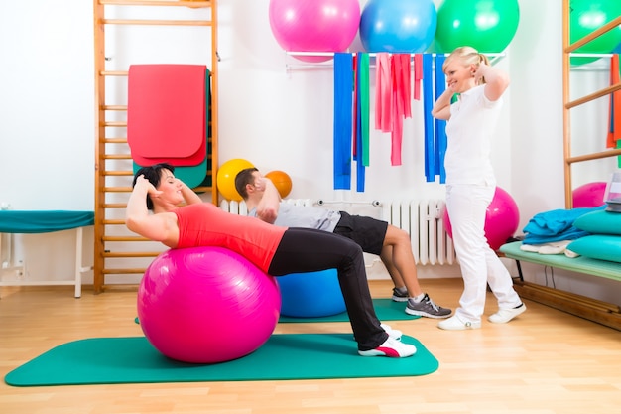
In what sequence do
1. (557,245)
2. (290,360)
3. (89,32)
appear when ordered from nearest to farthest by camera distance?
(290,360) → (557,245) → (89,32)

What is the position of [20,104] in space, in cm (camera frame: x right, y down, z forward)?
(-230, -81, 359)

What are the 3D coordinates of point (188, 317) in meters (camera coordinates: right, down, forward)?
(-0.43, 0.39, 1.61)

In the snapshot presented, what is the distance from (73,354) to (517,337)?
6.47 ft

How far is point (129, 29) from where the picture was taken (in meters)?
3.72

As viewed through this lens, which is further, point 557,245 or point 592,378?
point 557,245

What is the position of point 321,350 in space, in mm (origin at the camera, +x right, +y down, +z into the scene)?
(48, 602, 1897)

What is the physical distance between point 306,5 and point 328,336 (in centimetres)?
222

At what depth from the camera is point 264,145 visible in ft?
12.5

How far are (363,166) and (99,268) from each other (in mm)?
2171

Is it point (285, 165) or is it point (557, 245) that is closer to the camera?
point (557, 245)

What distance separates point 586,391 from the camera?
148cm

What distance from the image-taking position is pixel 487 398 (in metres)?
1.44

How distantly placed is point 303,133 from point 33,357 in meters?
2.55

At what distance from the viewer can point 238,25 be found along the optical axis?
3.79m

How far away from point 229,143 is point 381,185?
1330mm

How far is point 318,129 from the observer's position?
3840 mm

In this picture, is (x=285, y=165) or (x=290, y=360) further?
(x=285, y=165)

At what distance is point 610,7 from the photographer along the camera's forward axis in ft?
8.87

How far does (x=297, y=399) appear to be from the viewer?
1.44 metres

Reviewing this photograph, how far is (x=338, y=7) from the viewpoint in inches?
124

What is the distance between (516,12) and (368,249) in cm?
214

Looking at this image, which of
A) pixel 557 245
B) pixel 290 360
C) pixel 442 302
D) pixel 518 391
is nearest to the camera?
pixel 518 391
